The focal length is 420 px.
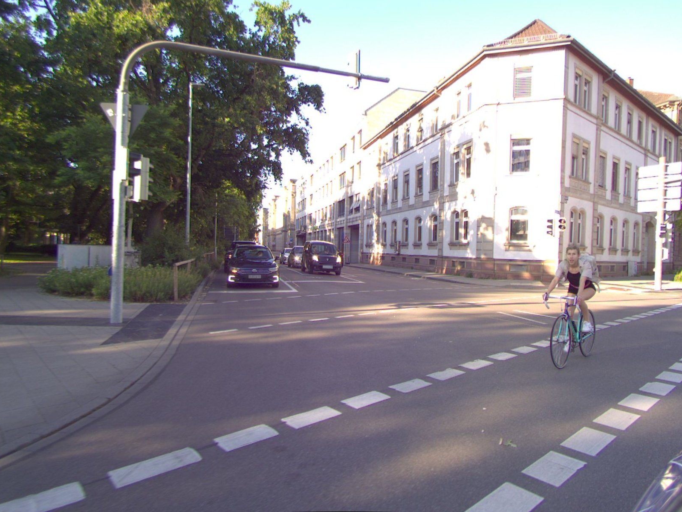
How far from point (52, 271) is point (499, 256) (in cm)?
2015

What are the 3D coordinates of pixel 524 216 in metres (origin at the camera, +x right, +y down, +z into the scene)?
(9.93, -2.03, 22.76)

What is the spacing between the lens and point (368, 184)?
43.8m

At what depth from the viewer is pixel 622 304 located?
12.5 metres

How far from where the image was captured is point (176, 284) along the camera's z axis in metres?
11.0

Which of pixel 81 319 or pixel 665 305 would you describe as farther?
pixel 665 305

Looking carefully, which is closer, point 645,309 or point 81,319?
point 81,319

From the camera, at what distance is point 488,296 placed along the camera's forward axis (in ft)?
44.4

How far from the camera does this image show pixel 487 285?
19.4 m

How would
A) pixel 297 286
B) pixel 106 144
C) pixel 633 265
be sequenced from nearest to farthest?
pixel 106 144 → pixel 297 286 → pixel 633 265

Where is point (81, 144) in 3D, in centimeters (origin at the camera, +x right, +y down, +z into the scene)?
(-748, -311, 1223)

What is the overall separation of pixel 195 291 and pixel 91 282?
266 centimetres

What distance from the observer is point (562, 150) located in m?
21.9

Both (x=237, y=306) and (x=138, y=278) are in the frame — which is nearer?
(x=237, y=306)

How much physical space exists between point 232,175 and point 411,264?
14.9 m

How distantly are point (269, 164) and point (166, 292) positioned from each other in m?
21.0

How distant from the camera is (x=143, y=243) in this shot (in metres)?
15.9

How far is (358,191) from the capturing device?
1894 inches

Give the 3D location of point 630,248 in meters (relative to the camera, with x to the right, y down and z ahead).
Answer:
(20.05, -0.54, 29.15)

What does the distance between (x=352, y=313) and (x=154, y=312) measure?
4227mm

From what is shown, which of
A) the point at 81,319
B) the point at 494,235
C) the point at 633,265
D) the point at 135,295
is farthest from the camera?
the point at 633,265

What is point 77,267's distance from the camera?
1430cm

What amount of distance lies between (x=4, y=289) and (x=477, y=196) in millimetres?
21521
